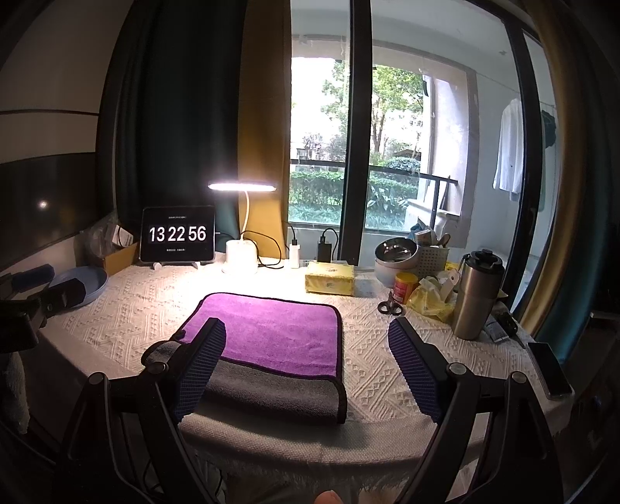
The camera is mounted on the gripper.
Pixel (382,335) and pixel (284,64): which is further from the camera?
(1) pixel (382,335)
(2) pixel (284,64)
(2)
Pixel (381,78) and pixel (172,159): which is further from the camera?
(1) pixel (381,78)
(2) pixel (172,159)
(1)
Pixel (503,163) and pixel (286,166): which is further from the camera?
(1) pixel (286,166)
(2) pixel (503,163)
(2)
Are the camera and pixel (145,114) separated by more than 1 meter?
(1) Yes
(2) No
(2)
